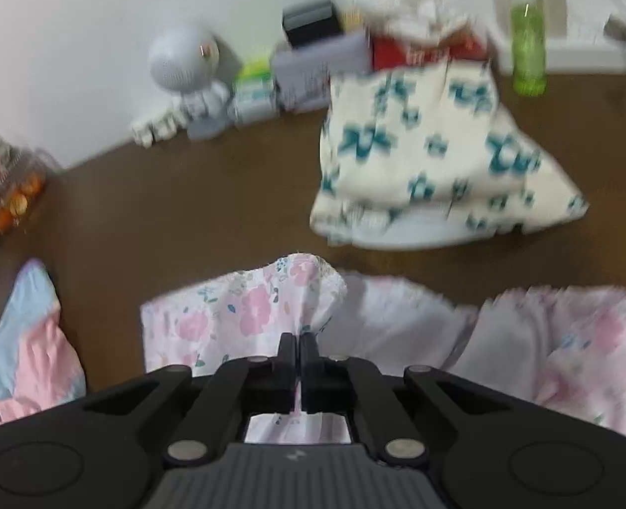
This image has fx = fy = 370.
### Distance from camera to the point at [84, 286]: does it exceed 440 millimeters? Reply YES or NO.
NO.

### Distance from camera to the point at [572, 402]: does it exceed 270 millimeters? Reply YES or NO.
NO.

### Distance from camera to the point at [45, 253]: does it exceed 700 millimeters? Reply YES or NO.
NO.

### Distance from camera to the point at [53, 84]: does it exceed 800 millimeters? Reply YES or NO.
NO.

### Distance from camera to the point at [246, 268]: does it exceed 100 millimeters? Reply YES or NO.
YES.

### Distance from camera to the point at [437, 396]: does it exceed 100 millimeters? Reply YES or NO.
NO.

